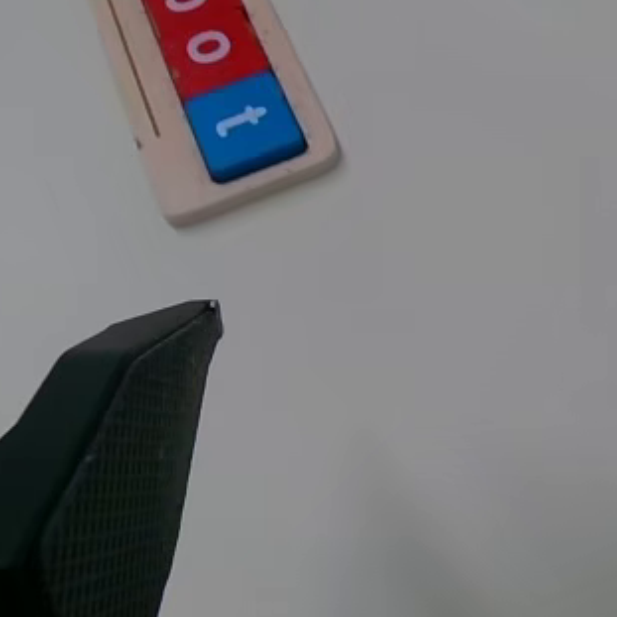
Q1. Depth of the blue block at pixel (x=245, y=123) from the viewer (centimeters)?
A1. 25.7 cm

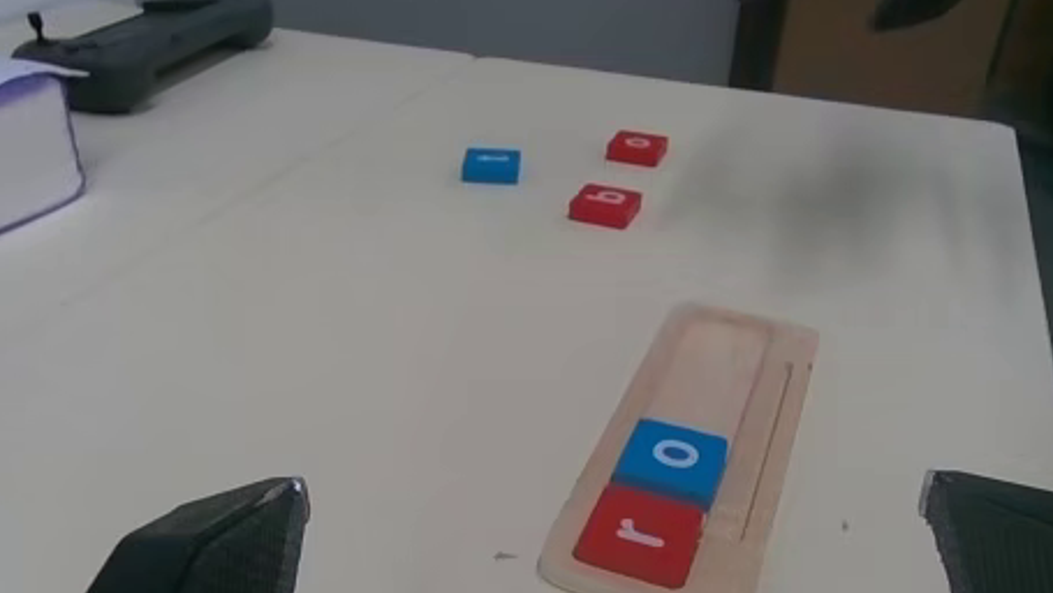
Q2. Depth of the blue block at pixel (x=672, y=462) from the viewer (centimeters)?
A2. 31.8 cm

